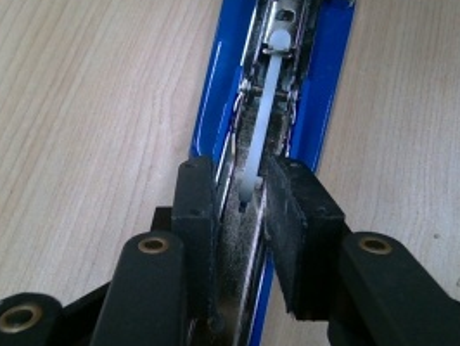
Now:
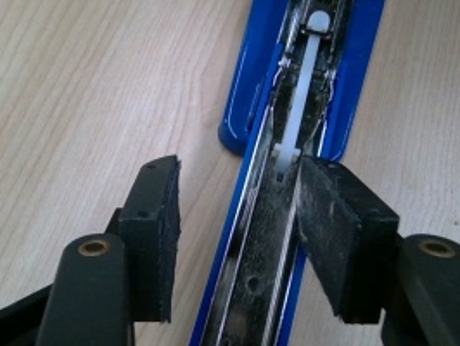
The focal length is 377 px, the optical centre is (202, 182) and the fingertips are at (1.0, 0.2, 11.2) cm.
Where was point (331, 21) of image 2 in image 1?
[293, 39]
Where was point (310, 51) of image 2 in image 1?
[272, 71]
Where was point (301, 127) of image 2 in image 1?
[264, 152]
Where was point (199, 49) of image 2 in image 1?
[168, 71]
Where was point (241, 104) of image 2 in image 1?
[209, 125]
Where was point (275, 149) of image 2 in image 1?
[237, 178]
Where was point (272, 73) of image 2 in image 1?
[233, 97]
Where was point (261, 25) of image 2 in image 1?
[227, 44]
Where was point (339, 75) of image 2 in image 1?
[302, 94]
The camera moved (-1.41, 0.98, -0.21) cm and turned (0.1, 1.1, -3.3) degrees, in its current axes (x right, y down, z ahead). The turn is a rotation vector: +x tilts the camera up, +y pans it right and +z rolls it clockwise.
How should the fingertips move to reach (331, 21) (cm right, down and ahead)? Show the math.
In image 1: (293, 39)
Lens distortion: small
Corrected for the turn = (293, 39) rotated by (-0.1, -1.1, 3.3) degrees = (293, 46)
Parallax in x = 293 - 331 = -38 px
Pixels from centre = 293 - 202 = 91 px
Depth = (focal length * move right - pixels from centre * move ahead) / parallax = (377 * (-1.41) - 91 * (-0.21)) / (-38) = (-531.57 - (-19.11)) / (-38) = -512.46 / (-38) = 13.5 cm
Right of the camera = (x - centre x) * depth / focal length = (331 - 202) * 13.5 / 377 = 4.6 cm
Down from the camera = (y - centre y) * depth / focal length = (21 - 182) * 13.5 / 377 = -5.8 cm
From the fingertips = (right, down, depth) - fingertips = (4.6, -5.8, 13.5) - (1.0, 0.2, 11.2) = (3.6, -6.0, 2.3) cm
Between the fingers? no
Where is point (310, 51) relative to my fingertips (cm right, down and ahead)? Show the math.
In image 1: (272, 71)
Lens distortion: small
Corrected for the turn = (272, 71) rotated by (-0.1, -1.1, 3.3) degrees = (271, 76)
Parallax in x = 271 - 310 = -39 px
Pixels from centre = 271 - 202 = 69 px
Depth = (focal length * move right - pixels from centre * move ahead) / parallax = (377 * (-1.41) - 69 * (-0.21)) / (-39) = (-531.57 - (-14.49)) / (-39) = -517.08 / (-39) = 13.3 cm
Right of the camera = (x - centre x) * depth / focal length = (310 - 202) * 13.3 / 377 = 3.8 cm
Down from the camera = (y - centre y) * depth / focal length = (51 - 182) * 13.3 / 377 = -4.6 cm
From the fingertips = (right, down, depth) - fingertips = (3.8, -4.6, 13.3) - (1.0, 0.2, 11.2) = (2.8, -4.8, 2.1) cm
Between the fingers? no
